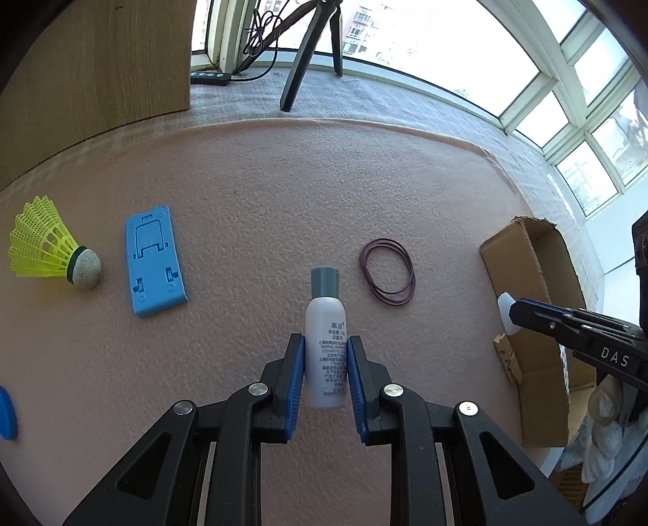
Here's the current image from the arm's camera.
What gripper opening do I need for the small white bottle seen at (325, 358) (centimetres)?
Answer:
1.9
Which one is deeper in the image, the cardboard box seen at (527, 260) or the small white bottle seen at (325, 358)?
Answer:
cardboard box
